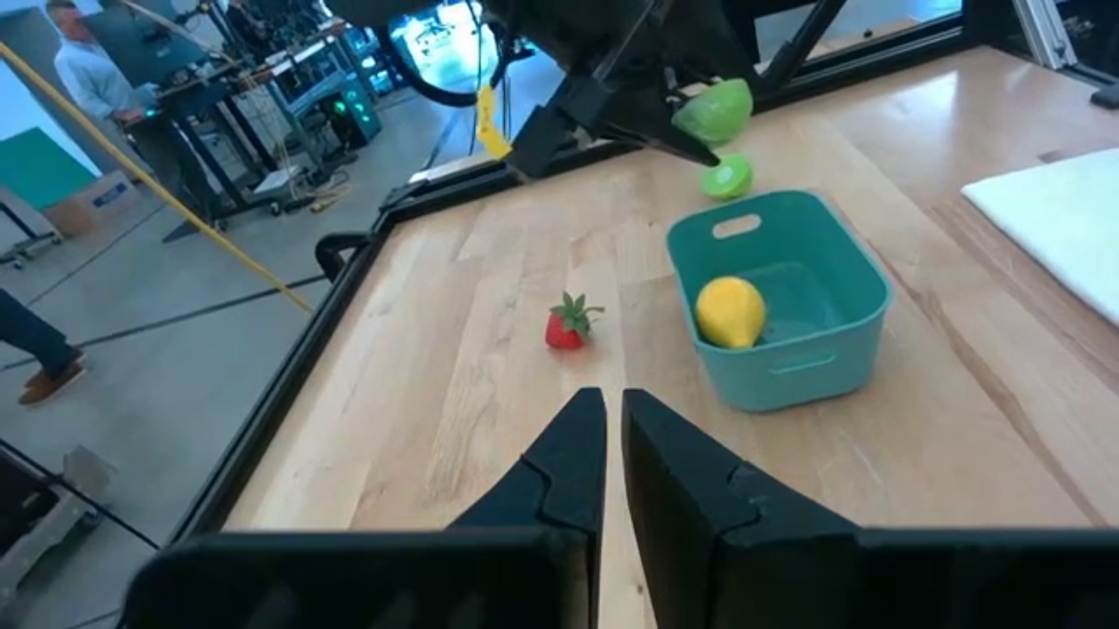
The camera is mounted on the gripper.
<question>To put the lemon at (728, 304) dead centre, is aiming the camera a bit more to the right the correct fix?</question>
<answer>yes</answer>
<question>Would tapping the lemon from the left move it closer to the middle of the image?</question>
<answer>no</answer>
